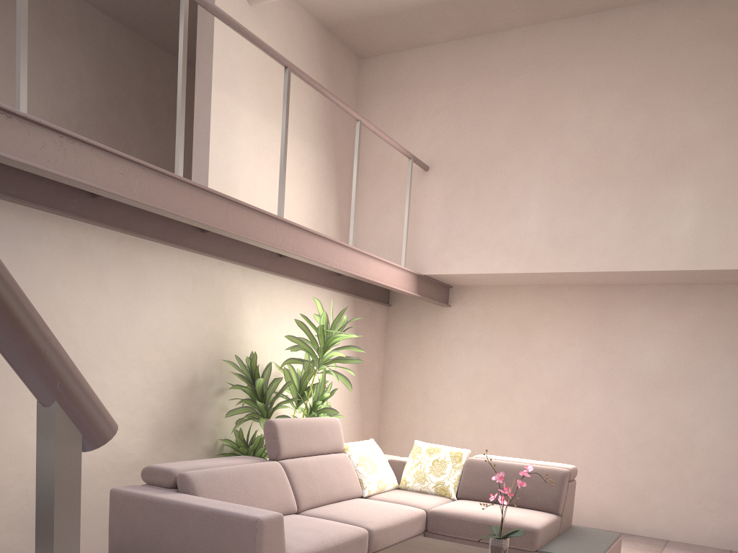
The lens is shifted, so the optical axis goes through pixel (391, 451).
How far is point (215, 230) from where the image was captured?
148 inches

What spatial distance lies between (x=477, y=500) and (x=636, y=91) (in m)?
3.43

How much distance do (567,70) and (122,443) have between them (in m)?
4.55

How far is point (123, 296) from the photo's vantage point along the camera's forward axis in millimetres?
4082

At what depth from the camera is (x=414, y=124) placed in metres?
5.99

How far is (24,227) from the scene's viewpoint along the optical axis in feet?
11.4

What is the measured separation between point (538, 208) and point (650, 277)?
1098 mm

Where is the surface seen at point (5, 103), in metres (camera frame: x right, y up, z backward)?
(-2.99, 2.70, -5.07)

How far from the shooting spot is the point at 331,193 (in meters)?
6.06

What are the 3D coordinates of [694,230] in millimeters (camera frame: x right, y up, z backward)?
(2302, 1678, -4959)

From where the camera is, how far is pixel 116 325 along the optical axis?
160 inches

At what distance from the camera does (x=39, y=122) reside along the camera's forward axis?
2758mm

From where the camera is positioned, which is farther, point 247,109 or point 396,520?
point 247,109

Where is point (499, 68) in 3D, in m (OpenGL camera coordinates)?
(0.92, 3.28, -5.59)

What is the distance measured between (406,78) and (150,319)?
353 cm

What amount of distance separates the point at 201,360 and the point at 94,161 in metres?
1.83

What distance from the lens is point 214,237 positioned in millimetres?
4674

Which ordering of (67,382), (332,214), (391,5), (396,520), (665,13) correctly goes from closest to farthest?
(67,382) < (396,520) < (665,13) < (391,5) < (332,214)

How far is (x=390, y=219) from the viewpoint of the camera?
6168mm

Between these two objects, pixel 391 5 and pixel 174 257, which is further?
pixel 391 5

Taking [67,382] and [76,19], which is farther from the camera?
[76,19]

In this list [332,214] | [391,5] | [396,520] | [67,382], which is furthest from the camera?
[332,214]

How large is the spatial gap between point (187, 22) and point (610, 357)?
4.22m
